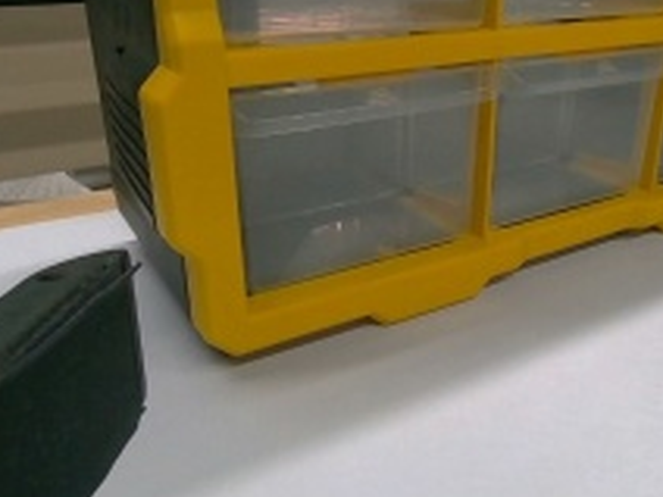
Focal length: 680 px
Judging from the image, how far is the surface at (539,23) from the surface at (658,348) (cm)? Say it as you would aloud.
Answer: Fifteen centimetres.
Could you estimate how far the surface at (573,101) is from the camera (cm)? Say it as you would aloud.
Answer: Thirty-two centimetres.
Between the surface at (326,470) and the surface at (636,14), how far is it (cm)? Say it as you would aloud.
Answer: Twenty-five centimetres.
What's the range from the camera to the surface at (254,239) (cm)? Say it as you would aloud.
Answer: Twenty-six centimetres.
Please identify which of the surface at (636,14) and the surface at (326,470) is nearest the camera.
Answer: The surface at (326,470).
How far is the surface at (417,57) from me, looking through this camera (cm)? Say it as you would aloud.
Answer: Twenty-six centimetres.
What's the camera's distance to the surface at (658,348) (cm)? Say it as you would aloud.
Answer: Twenty-seven centimetres.
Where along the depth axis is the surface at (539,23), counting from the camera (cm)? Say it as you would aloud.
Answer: Twenty-nine centimetres.
